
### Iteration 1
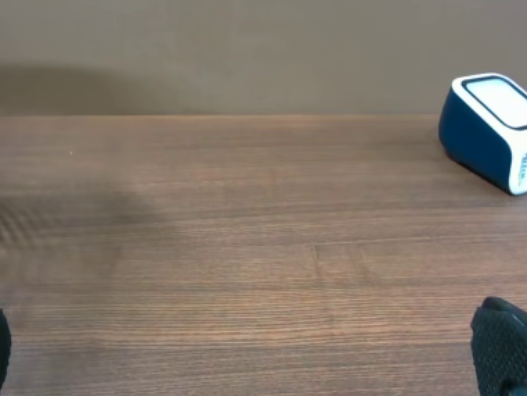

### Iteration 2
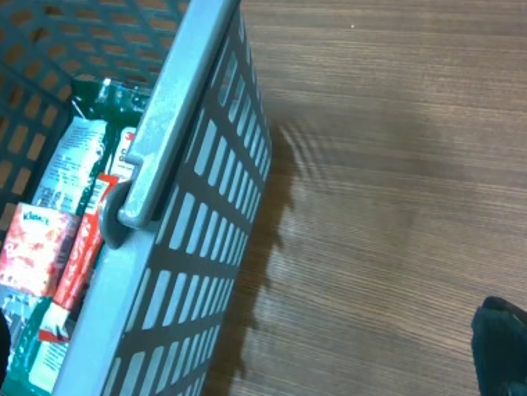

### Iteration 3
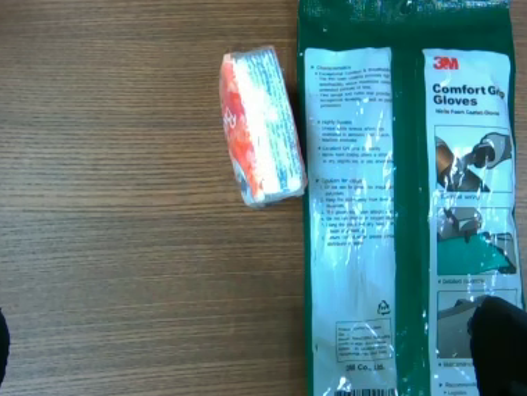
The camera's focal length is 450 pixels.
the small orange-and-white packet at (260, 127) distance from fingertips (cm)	12.7
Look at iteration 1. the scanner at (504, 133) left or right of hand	right
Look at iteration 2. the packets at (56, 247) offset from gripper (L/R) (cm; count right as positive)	-16.2
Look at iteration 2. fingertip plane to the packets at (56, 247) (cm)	24.5
